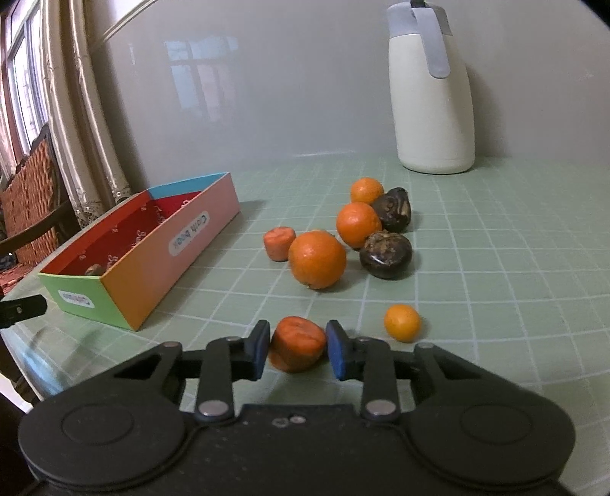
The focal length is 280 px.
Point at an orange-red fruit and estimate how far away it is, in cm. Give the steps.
Pixel: (316, 257)
Opposite edges: (293, 242), (340, 276)
Size in the image = sqrt((340 - 293)^2 + (276 - 242)^2) = 58 px
True size ≈ 4.1 cm
Depth = focal length * true size / size in the image = 280 * 4.1 / 58 = 19.8 cm
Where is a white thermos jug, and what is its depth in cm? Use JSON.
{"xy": [450, 128], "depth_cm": 32.1}
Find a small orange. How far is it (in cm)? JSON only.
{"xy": [401, 321], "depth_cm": 14.8}
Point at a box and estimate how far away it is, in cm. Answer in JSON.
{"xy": [149, 240], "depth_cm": 22.5}
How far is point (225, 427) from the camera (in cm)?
5.1
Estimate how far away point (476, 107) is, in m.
0.379
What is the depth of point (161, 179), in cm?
72.4
